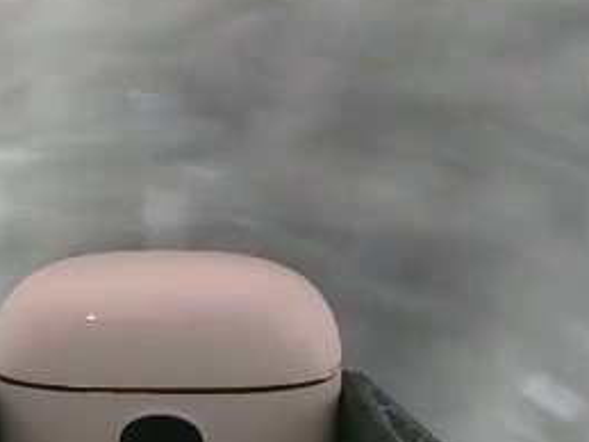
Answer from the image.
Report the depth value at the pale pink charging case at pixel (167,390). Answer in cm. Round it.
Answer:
around 12 cm
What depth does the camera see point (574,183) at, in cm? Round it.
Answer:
around 20 cm
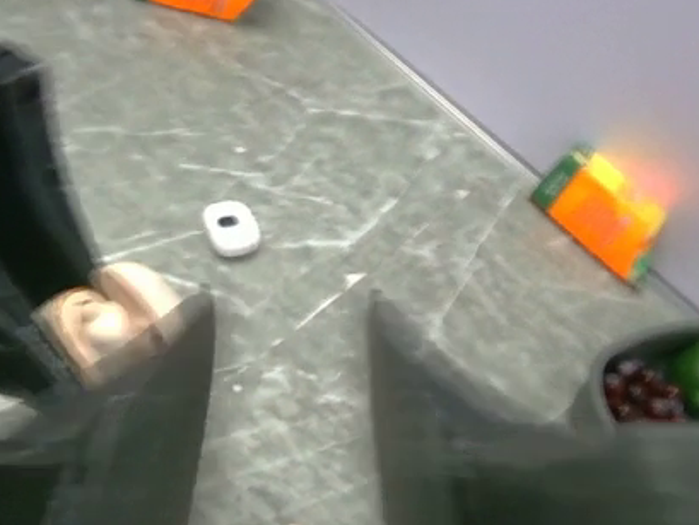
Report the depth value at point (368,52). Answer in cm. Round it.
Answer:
around 85 cm
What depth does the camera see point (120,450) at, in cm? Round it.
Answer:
around 8 cm
